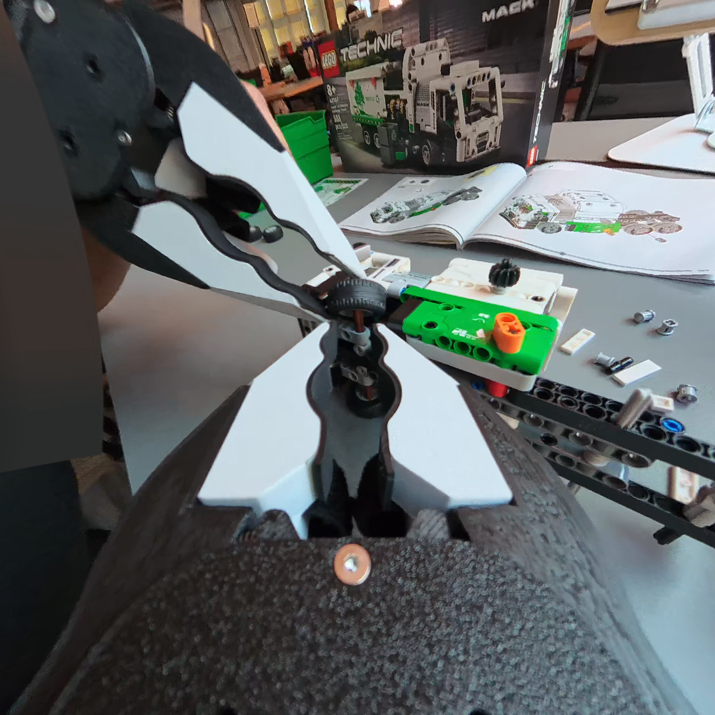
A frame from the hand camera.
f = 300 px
camera depth of point x=117, y=324: 38.5 cm.
camera depth of the box at pixel x=433, y=89: 40.5 cm.
camera depth of the open booklet at pixel x=522, y=216: 30.2 cm.
camera depth of the table at pixel x=619, y=294: 22.5 cm.
camera depth of the model at pixel x=479, y=333: 12.2 cm.
camera depth of point x=656, y=129: 39.2 cm.
point x=142, y=235 distance from the box at pixel x=433, y=89: 45.2 cm.
depth at point x=142, y=235: 14.0 cm.
